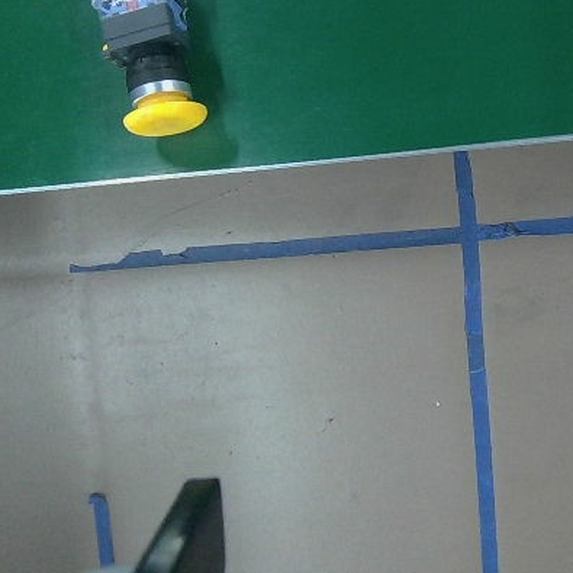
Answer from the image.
in-plane offset from the gripper axis to the yellow-capped button:
Left 11 cm and up 10 cm
approach-axis distance from fingertips to the yellow-capped button:
16 cm
